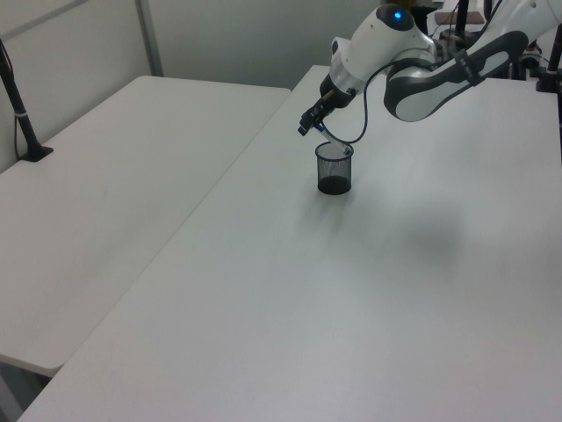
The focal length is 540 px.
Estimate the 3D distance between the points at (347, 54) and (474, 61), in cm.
24.1
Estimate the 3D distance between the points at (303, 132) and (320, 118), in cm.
5.9
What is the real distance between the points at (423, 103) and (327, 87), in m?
0.223
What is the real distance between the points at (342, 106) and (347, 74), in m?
0.099
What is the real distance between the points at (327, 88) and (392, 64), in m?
0.148
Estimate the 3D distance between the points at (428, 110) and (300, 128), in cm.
32.2
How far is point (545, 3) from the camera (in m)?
0.850
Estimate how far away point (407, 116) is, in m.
0.993
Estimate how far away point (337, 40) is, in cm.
109.9
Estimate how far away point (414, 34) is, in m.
0.974
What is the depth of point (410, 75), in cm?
96.9
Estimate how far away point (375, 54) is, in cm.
98.7
